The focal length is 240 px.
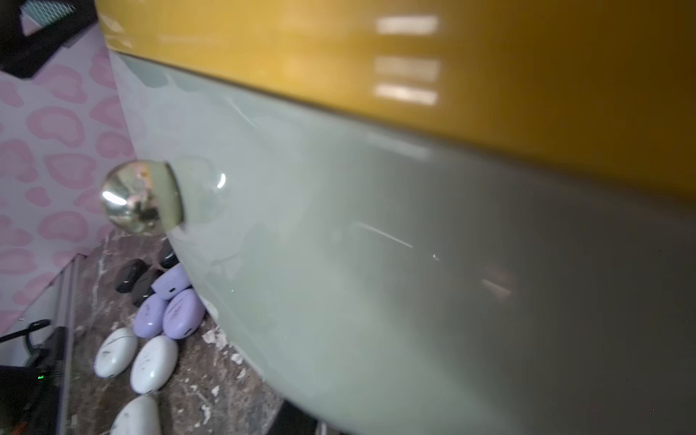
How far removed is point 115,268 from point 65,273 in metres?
0.229

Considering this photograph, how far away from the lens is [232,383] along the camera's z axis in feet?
0.705

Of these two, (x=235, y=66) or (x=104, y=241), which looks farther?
(x=104, y=241)

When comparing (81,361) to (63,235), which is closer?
(81,361)

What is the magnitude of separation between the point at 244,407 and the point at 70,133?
69.3cm

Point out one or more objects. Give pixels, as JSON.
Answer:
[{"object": "green drawer", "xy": [376, 263]}, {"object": "knob", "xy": [141, 197]}]

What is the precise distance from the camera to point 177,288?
0.280 meters

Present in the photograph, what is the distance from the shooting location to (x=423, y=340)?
36 mm

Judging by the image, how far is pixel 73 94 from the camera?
18.35 inches

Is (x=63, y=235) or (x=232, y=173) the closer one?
(x=232, y=173)

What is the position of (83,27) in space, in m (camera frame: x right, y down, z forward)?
(-0.187, -0.127, 0.174)

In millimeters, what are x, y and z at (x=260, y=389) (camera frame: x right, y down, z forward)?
(-25, 48, 73)

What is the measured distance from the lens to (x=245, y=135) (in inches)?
1.83

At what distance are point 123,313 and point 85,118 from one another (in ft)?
1.296

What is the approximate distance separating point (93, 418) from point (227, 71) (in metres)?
0.425

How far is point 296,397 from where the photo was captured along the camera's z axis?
0.053 metres

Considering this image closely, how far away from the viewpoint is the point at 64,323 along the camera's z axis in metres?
0.421

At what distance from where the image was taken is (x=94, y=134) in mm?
503
